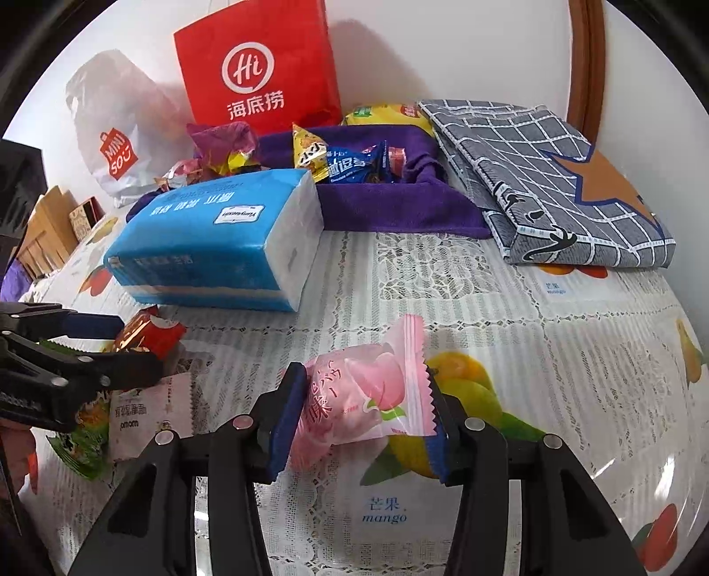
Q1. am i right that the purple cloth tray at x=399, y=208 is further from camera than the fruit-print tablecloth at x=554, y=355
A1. Yes.

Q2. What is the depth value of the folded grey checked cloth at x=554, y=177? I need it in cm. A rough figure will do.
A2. 22 cm.

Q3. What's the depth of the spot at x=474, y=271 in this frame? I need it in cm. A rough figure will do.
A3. 17 cm.

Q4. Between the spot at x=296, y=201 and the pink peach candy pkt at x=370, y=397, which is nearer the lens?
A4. The pink peach candy pkt at x=370, y=397.

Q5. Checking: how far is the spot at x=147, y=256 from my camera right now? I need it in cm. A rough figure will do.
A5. 13 cm.

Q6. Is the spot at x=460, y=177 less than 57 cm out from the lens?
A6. Yes.

